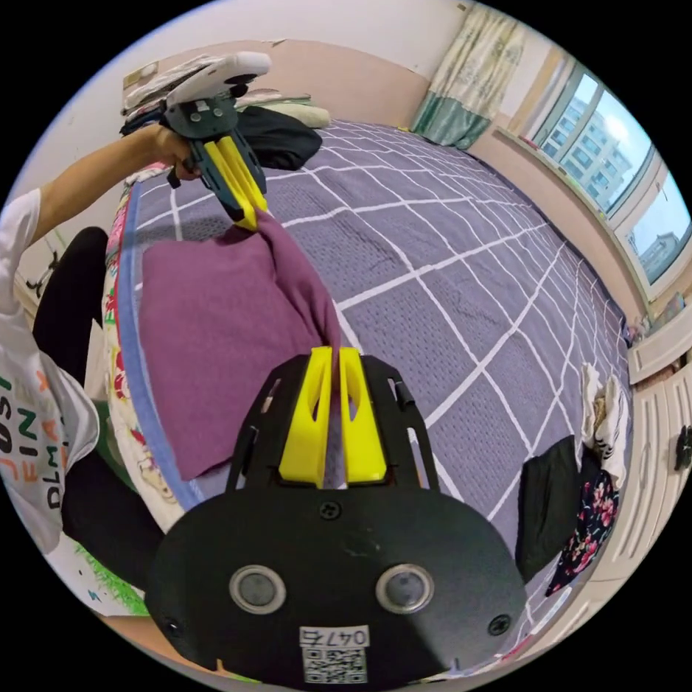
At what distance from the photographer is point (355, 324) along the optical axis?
0.261m

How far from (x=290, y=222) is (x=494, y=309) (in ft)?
1.339

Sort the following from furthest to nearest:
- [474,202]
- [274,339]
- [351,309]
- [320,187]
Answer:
[474,202] > [320,187] > [351,309] > [274,339]

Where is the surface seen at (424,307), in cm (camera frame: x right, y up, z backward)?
(12.0, 5.9, -29.8)

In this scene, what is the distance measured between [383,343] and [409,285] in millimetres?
117

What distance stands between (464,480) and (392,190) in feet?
1.981

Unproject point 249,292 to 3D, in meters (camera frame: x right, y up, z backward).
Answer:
(-0.114, 0.064, -0.223)

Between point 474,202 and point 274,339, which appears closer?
point 274,339

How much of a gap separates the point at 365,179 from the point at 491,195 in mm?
749

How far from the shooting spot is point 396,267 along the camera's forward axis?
31.6 cm

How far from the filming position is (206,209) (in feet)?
0.944

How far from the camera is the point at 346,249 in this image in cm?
31.1

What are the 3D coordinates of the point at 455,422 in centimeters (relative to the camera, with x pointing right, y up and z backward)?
(14.5, -10.0, -23.8)

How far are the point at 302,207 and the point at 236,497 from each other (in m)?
0.422

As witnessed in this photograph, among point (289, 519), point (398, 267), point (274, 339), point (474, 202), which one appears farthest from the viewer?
point (474, 202)

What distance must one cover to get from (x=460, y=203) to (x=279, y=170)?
53.9cm

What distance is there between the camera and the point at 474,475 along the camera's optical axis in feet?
0.697

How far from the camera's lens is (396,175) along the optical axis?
476mm

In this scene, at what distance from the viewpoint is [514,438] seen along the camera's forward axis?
243 millimetres

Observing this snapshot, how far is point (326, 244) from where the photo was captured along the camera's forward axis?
305mm

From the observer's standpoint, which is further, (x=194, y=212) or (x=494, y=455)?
(x=194, y=212)

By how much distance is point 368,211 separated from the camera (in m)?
0.364
